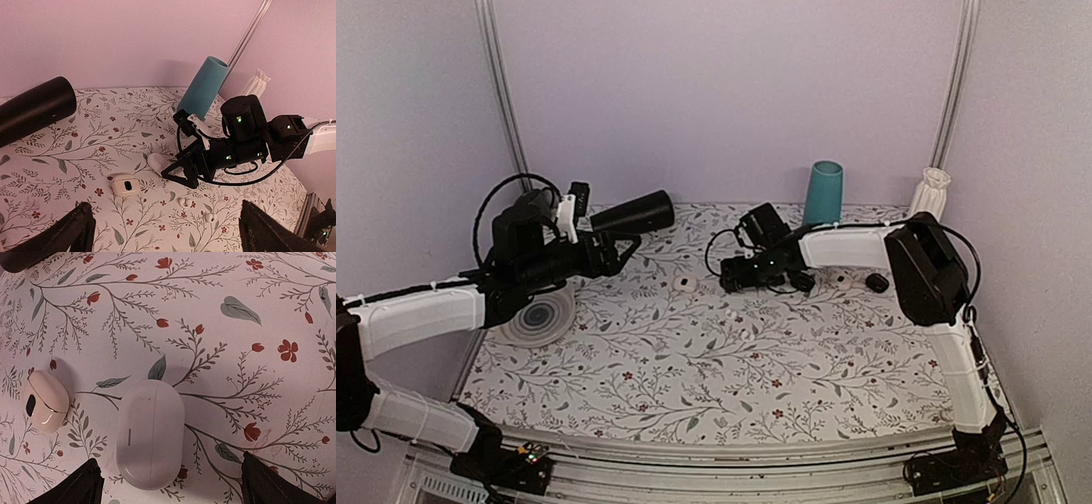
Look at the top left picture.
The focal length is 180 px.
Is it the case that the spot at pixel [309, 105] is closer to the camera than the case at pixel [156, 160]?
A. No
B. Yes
A
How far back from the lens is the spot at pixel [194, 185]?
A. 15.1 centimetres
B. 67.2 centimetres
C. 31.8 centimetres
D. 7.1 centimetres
C
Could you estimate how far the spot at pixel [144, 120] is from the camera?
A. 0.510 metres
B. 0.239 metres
A
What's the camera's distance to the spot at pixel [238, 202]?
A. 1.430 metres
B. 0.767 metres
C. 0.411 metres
C
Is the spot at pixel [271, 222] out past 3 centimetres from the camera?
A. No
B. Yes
B
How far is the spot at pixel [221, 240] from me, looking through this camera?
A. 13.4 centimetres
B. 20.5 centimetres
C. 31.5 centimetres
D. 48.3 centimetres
C
